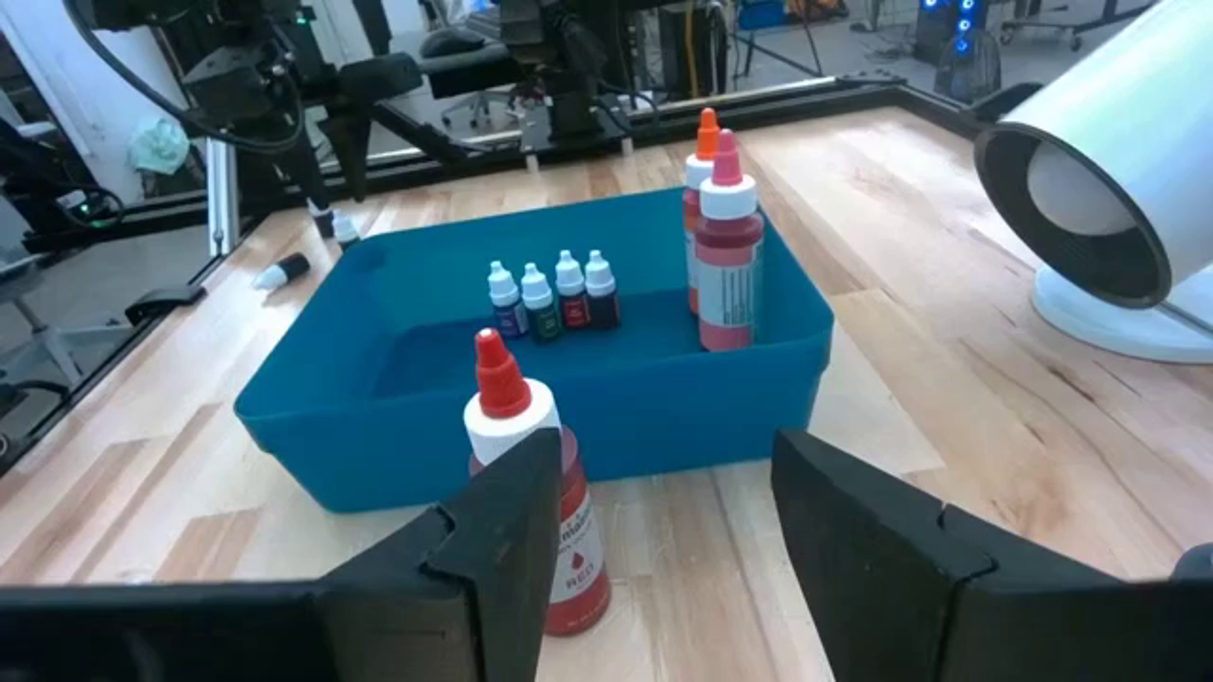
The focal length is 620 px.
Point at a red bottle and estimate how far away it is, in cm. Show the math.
Position in the image: (730, 228)
Edge pixels: (696, 239), (762, 239)
Size in the image = 762 - 696 = 66 px
Real size ~ 3.3 cm
Depth = focal length * real size / size in the image = 620 * 3.3 / 66 = 31.0 cm
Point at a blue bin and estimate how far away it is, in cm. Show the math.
Position in the image: (368, 463)
Edge pixels: (242, 391), (826, 308)
Size in the image = sqrt((826 - 242)**2 + (391 - 308)**2) = 590 px
Real size ~ 24.8 cm
Depth = focal length * real size / size in the image = 620 * 24.8 / 590 = 26.1 cm
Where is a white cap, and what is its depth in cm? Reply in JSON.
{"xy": [599, 281], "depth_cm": 36.9}
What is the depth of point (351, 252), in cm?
37.9
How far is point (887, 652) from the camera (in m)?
0.071
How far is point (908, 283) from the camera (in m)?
0.385
